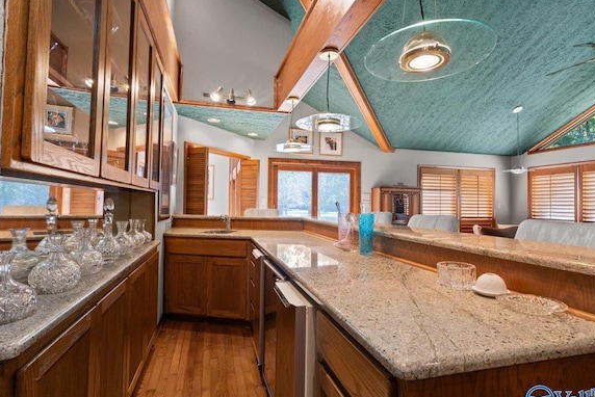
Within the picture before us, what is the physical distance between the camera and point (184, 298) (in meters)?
2.87

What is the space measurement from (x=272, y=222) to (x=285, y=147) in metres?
0.93

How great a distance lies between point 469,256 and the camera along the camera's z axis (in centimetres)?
120

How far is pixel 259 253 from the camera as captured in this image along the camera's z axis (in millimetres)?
2004

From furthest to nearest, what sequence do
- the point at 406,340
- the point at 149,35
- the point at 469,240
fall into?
the point at 149,35 > the point at 469,240 > the point at 406,340

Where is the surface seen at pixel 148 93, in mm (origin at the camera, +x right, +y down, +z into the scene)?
(-1036, -732, 2053)

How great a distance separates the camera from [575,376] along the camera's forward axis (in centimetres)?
68

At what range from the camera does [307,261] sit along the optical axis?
1545 mm

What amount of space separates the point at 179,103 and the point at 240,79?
0.93 meters

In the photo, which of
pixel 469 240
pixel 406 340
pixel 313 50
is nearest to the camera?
pixel 406 340

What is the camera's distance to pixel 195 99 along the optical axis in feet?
11.8

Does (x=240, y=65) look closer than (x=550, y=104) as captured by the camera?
Yes

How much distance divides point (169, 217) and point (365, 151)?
4599 millimetres

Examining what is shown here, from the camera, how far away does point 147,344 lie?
2.07 m

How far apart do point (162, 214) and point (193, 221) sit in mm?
703

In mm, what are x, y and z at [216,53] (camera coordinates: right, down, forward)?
(-1068, -1925, 3921)

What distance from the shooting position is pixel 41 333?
733 mm

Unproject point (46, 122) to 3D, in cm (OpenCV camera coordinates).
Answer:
(-69, -21, 81)

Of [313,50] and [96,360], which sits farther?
[313,50]

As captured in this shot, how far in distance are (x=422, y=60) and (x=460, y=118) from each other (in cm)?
472

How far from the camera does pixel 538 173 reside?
688cm

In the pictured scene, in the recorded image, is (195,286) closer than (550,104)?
Yes

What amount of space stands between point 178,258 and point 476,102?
5.39 m
